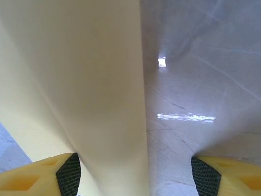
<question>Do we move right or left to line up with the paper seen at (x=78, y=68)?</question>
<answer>Left</answer>
